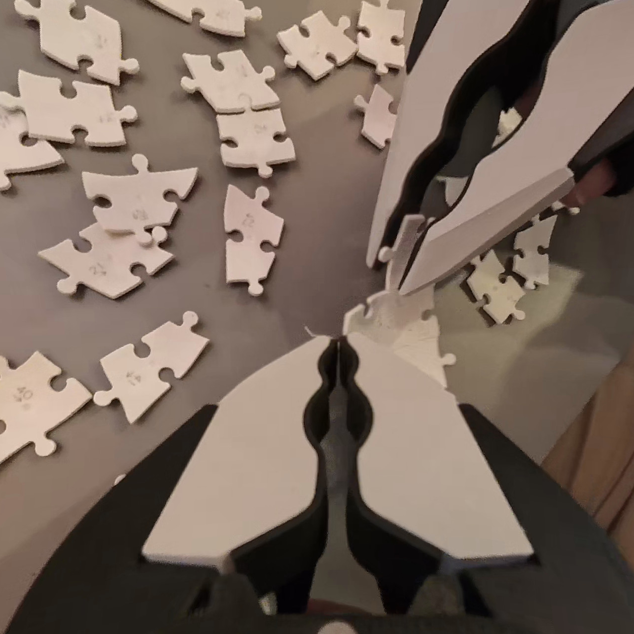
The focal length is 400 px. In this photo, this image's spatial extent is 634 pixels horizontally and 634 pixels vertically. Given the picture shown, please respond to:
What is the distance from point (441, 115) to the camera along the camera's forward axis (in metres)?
0.14

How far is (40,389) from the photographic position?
0.14 meters

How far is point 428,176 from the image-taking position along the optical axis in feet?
0.49

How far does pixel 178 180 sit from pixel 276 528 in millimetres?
145

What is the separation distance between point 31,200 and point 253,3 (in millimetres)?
130

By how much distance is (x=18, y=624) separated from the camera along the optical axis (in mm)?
52

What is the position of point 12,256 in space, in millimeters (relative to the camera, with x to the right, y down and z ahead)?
(-104, -19, 150)

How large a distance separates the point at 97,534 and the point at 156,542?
0.034ft

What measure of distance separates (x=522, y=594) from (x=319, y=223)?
15.9 centimetres

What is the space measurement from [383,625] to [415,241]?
0.431ft

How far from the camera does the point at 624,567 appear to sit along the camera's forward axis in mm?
54

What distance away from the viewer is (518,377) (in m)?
0.20

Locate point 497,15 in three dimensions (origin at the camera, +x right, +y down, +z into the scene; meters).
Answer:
(0.054, -0.087, 0.128)

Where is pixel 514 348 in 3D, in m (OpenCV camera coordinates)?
(0.103, 0.018, 0.200)

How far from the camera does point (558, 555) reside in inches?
2.21

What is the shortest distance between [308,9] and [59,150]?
5.15 inches

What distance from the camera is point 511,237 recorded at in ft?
0.70

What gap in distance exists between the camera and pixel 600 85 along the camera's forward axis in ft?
0.36
